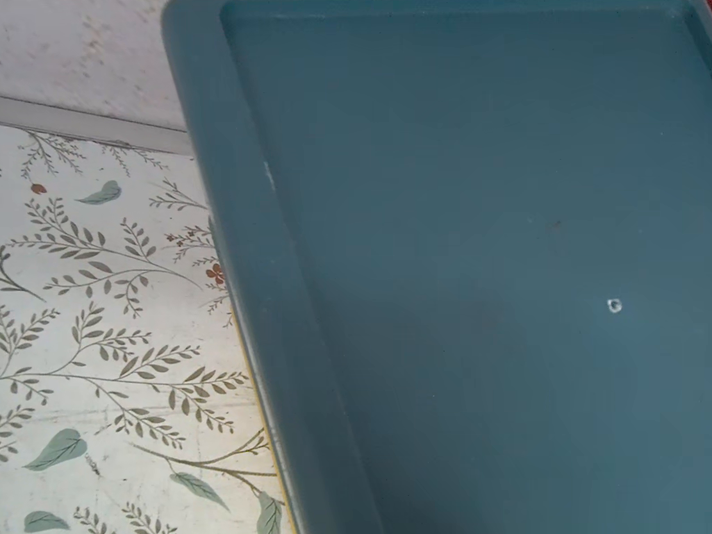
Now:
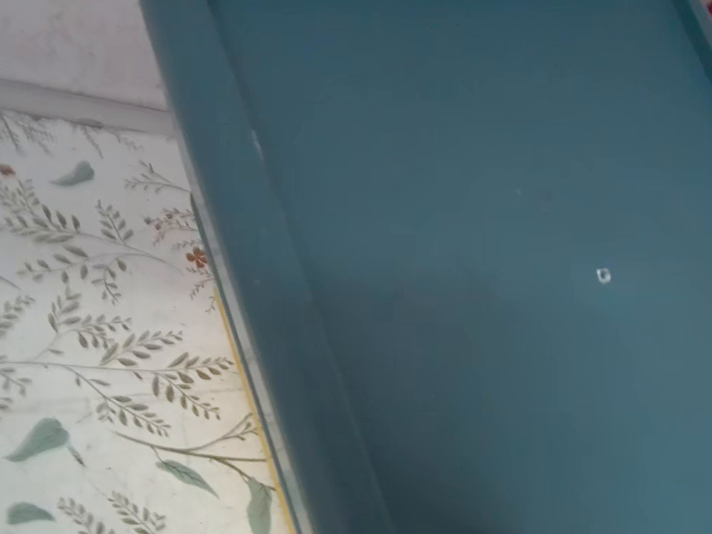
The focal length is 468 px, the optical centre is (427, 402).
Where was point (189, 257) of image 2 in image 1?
[209, 273]
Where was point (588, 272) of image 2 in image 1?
[598, 301]
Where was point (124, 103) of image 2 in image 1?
[152, 124]
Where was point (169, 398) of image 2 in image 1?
[184, 411]
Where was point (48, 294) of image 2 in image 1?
[73, 308]
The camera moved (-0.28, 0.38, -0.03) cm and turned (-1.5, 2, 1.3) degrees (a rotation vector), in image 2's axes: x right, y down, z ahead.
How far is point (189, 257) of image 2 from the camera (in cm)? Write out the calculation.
Same point in image 1: (209, 273)
Lens distortion: small, but non-square pixels can throw off triangulation
Depth ≈ 31.9 cm
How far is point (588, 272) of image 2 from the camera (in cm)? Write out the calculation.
Same point in image 1: (598, 301)
Lens distortion: small, but non-square pixels can throw off triangulation
Depth ≈ 12.8 cm
